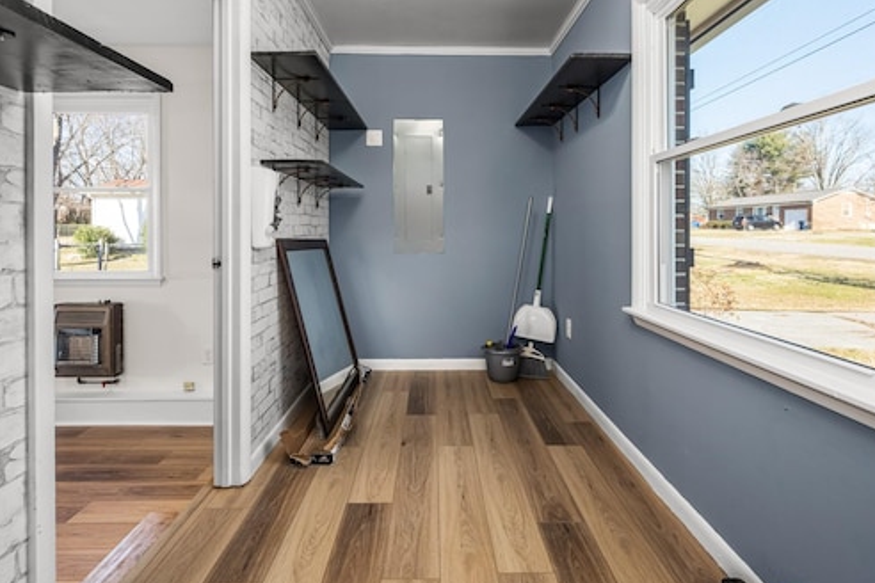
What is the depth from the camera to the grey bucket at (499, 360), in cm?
340.6
